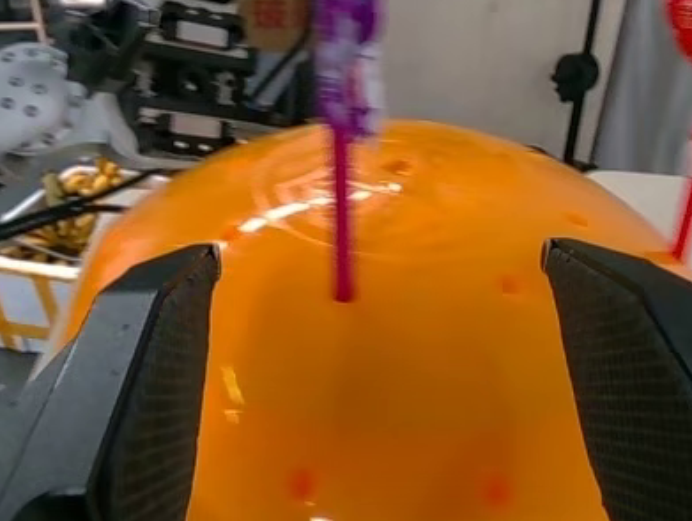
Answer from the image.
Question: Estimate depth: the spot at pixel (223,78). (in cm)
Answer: 29.2 cm

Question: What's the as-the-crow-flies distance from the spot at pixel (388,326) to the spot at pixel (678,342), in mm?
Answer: 77 mm

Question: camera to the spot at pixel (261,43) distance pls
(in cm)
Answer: 29.0 cm

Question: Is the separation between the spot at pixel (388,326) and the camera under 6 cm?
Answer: No

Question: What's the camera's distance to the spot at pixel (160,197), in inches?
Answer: 7.5 in

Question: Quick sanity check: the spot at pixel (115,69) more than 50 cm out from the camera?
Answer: No

